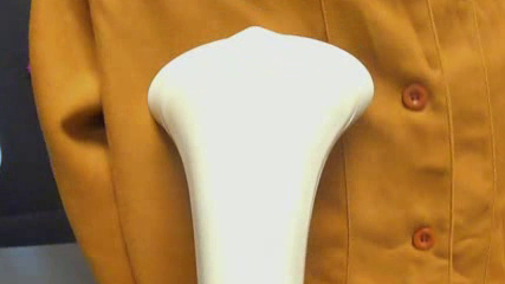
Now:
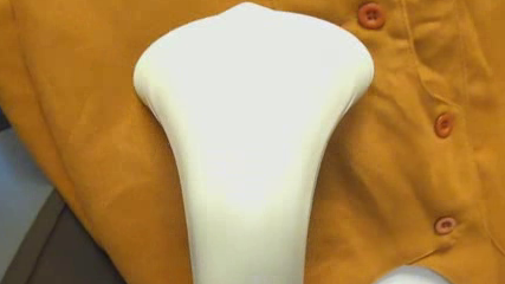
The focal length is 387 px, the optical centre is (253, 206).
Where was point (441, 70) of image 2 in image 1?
[468, 275]
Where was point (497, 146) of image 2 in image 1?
out of view
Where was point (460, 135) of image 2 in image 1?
out of view
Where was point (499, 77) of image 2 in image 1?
out of view
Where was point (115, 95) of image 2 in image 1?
out of view
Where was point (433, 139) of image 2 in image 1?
out of view
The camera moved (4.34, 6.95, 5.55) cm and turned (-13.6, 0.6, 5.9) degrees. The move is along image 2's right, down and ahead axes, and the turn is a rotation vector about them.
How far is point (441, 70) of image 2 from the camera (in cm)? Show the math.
Match in image 1: (468, 275)
Lens distortion: too large to triangulate
Estimated depth ≈ 18.9 cm
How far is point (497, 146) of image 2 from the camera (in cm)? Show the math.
Match in image 1: out of view, so can't triangulate
Estimated depth ≈ 21.6 cm
